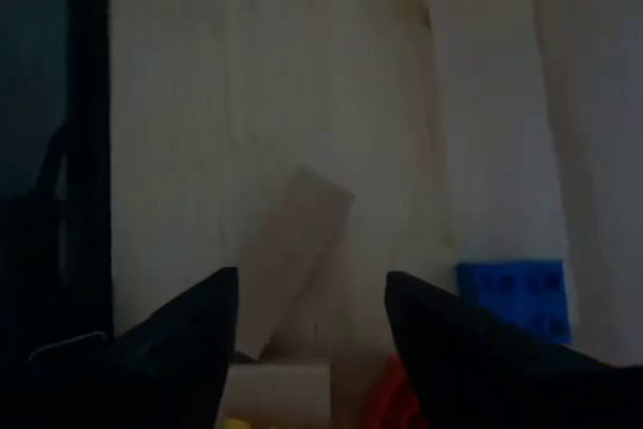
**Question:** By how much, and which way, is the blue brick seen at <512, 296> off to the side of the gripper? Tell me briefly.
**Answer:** 2.9 inches right.

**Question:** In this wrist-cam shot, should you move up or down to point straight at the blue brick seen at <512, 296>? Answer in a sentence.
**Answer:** Camera frame says down.

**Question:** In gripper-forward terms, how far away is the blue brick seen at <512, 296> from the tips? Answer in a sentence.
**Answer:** It's 0.9 inches.

